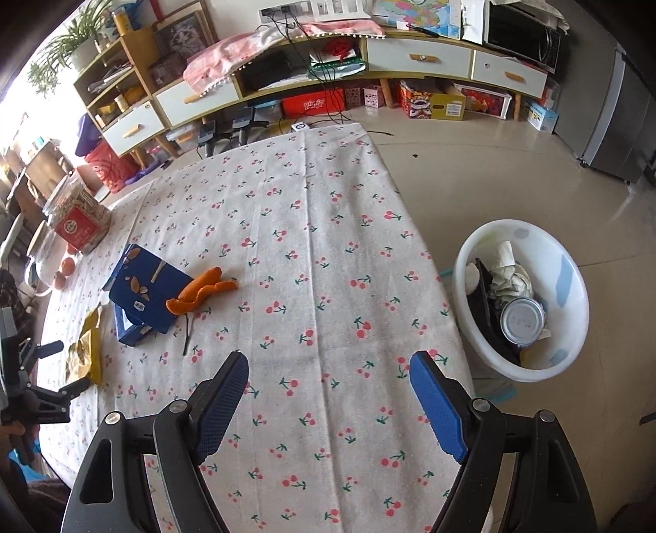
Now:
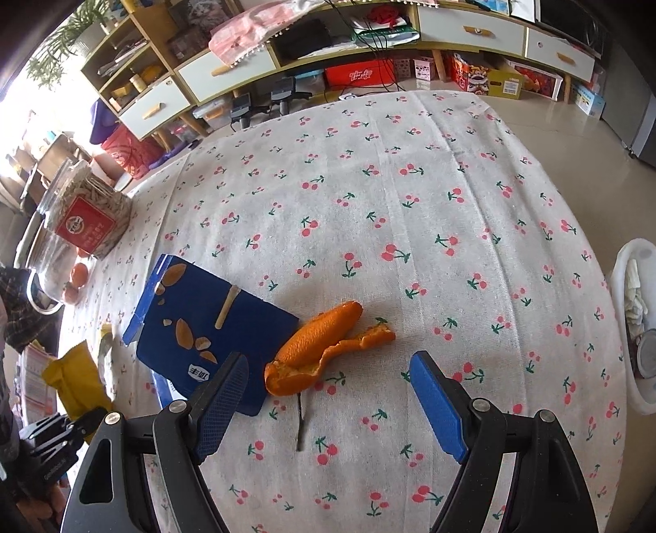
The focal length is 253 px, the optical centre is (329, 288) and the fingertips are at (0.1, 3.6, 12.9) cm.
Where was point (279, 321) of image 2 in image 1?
[183, 279]
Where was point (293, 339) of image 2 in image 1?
[186, 287]
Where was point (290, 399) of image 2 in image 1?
[183, 323]
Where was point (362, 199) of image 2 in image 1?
[241, 213]
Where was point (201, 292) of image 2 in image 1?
[146, 263]
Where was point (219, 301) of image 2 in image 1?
[154, 268]
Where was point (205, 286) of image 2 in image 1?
[148, 260]
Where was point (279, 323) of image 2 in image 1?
[183, 281]
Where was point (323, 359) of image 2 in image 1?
[198, 296]
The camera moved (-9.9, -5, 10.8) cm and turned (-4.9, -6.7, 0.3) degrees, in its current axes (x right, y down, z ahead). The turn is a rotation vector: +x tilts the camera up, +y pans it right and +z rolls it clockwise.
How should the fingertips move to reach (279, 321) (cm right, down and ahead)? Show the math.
In image 1: (183, 279)
Lens distortion: significant, but it mostly cancels in the depth
Without the rotation = (183, 279) rotated by (4.9, 6.7, -0.3) degrees = (219, 259)
Parallax in y = 259 - 321 = -62 px
Pixels from centre = 259 - 288 = -29 px
Depth = (focal length * move down - pixels from centre * move ahead) / parallax = (253 * (-5) - (-29) * 10.8) / (-62) = (-1265 - (-313.2)) / (-62) = -951.8 / (-62) = 15.4 cm
Right of the camera = (x - centre x) * depth / focal length = (279 - 329) * 15.4 / 253 = -3.0 cm
Down from the camera = (y - centre y) * depth / focal length = (321 - 288) * 15.4 / 253 = 2.0 cm
Offset = (right, down, depth) - fingertips = (-3.0, 2.0, 15.4) - (0.1, 3.6, 12.9) = (-3.1, -1.6, 2.5) cm
Between the fingers? no
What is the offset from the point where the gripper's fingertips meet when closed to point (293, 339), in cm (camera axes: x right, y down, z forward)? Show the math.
In image 1: (186, 287)
Lens distortion: significant, but it mostly cancels in the depth
Without the rotation = (186, 287) rotated by (4.9, 6.7, -0.3) degrees = (222, 267)
Parallax in y = 267 - 339 = -72 px
Pixels from centre = 267 - 288 = -21 px
Depth = (focal length * move down - pixels from centre * move ahead) / parallax = (253 * (-5) - (-21) * 10.8) / (-72) = (-1265 - (-226.8)) / (-72) = -1038.2 / (-72) = 14.4 cm
Right of the camera = (x - centre x) * depth / focal length = (293 - 329) * 14.4 / 253 = -2.0 cm
Down from the camera = (y - centre y) * depth / focal length = (339 - 288) * 14.4 / 253 = 2.9 cm
Offset = (right, down, depth) - fingertips = (-2.0, 2.9, 14.4) - (0.1, 3.6, 12.9) = (-2.1, -0.7, 1.5) cm
Between the fingers? no
